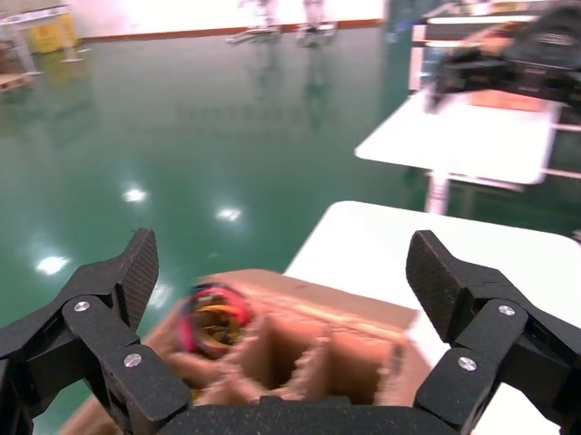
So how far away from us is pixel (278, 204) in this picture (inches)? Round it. 95 in
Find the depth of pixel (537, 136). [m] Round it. 1.42 m
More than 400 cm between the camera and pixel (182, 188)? nope
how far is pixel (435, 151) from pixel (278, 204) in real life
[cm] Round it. 117 cm
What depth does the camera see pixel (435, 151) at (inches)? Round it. 55 in
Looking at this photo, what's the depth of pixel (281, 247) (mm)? 2070 mm
